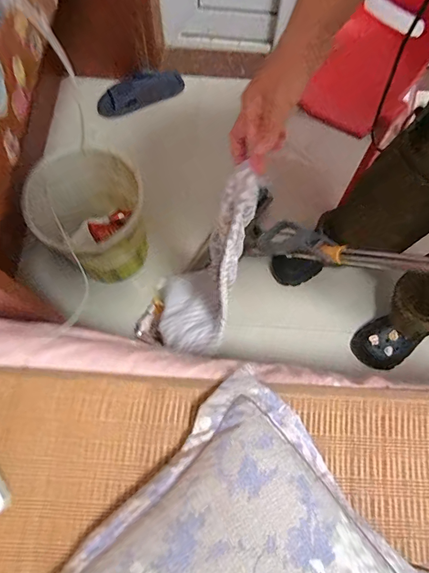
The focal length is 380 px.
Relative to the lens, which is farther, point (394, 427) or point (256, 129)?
point (394, 427)

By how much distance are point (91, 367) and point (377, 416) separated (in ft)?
1.261

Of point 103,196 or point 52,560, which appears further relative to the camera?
point 103,196

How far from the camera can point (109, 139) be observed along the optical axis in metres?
1.189

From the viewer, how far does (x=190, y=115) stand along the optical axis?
126.9 cm

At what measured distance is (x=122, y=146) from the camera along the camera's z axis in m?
1.210

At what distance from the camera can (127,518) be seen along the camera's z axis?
0.411m

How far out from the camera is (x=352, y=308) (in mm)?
1001

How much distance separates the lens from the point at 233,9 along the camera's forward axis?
1195mm

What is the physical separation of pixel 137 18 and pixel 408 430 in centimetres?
126.4

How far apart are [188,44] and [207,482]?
138.3 centimetres

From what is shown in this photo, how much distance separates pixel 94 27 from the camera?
107.8 centimetres

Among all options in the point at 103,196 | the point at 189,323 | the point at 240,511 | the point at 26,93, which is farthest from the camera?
the point at 103,196

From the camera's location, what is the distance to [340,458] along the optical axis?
0.488 meters

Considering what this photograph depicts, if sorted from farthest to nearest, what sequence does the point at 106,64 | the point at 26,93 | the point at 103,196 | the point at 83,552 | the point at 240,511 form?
the point at 106,64 → the point at 103,196 → the point at 26,93 → the point at 83,552 → the point at 240,511

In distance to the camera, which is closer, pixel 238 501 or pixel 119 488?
pixel 238 501

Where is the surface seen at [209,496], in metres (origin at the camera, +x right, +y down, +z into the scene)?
(-0.006, 0.213, 0.380)

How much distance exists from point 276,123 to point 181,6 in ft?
3.557

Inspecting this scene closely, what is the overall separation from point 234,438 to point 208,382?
0.338 feet

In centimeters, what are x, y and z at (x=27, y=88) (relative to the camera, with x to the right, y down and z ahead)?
(-22.7, -24.0, 45.6)

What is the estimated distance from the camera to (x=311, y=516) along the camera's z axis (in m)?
0.368

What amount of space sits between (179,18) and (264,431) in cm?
129.4

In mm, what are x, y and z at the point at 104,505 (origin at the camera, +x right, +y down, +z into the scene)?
(-133, 265, 450)
